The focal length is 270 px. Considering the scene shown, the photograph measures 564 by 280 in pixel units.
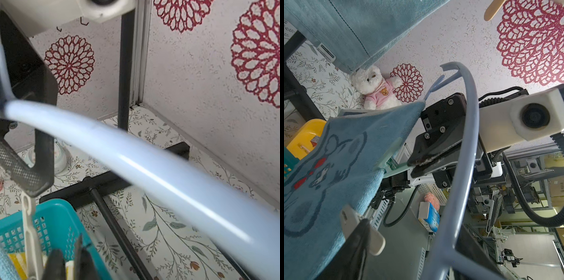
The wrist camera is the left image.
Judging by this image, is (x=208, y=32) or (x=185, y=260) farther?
(x=208, y=32)

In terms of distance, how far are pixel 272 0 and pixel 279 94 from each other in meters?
0.168

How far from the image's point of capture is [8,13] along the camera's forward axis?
13.3cm

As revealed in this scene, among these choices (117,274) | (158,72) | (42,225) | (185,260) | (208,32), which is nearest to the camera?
(42,225)

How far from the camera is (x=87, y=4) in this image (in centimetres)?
14.7

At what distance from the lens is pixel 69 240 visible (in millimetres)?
474

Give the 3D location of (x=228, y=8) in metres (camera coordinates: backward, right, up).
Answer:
(-0.618, 0.179, 0.263)

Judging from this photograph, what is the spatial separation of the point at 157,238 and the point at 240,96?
0.347 meters

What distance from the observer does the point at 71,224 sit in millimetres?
453

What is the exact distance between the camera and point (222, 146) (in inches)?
30.21

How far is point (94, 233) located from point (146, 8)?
59.0 cm

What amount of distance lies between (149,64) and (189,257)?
53.5cm

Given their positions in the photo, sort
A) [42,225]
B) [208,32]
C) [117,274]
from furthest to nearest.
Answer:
[208,32], [117,274], [42,225]

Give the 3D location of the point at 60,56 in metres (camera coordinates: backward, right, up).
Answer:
(-0.714, -0.223, 0.219)

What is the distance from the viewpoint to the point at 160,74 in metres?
0.852

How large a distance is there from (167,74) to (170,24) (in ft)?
0.442

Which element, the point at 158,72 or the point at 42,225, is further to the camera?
the point at 158,72

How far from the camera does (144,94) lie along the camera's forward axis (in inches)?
37.31

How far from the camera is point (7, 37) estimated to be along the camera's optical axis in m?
0.138

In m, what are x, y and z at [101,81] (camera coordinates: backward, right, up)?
(-0.850, -0.125, 0.176)

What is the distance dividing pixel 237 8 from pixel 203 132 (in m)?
0.305

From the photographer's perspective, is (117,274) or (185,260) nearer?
(117,274)

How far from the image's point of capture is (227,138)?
0.748 metres
